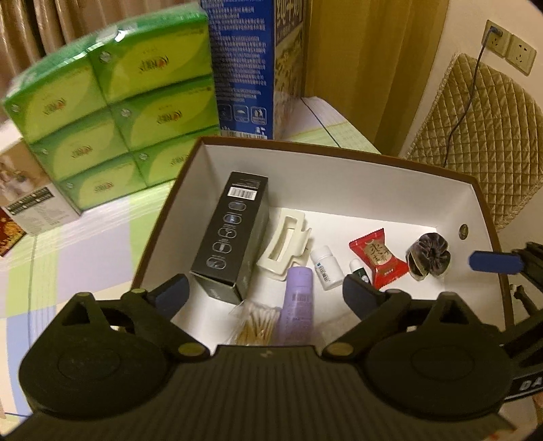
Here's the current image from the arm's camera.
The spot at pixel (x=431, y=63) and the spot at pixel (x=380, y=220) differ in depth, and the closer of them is the spot at pixel (x=380, y=220).
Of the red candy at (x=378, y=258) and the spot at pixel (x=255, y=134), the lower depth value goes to the red candy at (x=378, y=258).
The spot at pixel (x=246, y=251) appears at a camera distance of 0.232 m.
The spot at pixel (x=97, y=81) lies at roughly 0.203 m from the camera.
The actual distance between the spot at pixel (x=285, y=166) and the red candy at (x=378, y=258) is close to 0.153 m.
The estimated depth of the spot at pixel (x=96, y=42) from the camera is 0.172 m.
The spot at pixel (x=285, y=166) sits 0.279 m from the camera.
